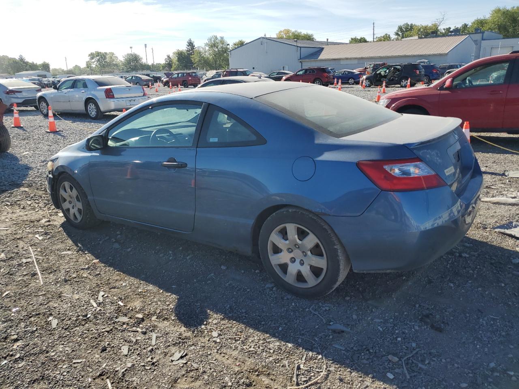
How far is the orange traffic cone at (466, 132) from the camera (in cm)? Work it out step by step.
Opposite edges: (467, 121), (468, 141)
Physical span ~ 33.5 cm
Span in pixels = sqrt((468 - 467)**2 + (141 - 121)**2) = 20 px
Focal length ~ 420 px
Distance from the camera = focal length * physical span / span in pixels = 420 * 33.5 / 20 = 703.5 cm
